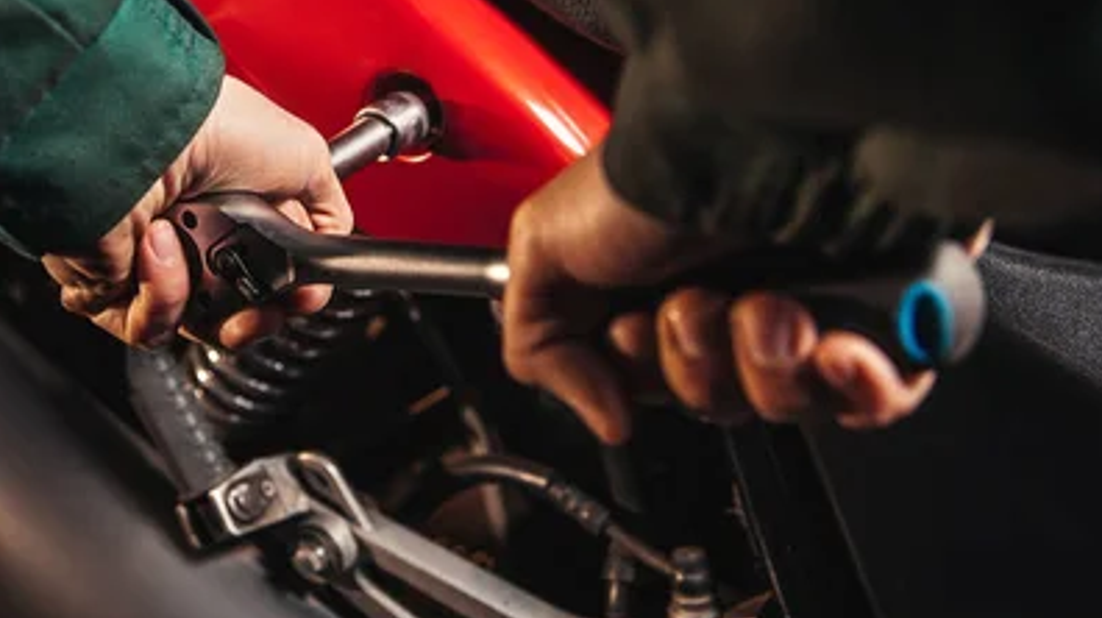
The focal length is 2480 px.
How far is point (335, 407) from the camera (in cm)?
119.7
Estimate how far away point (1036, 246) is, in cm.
97.4
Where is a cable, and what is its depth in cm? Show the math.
Pixel: (560, 502)
Edges: (449, 460), (677, 572)
Apparent span = sqrt((677 - 449)^2 + (572 - 460)^2) = 254 px
True span ≈ 10.8 cm
Depth = focal length * true span / apparent span = 2480 * 10.8 / 254 = 105.4 cm
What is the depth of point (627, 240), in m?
0.634
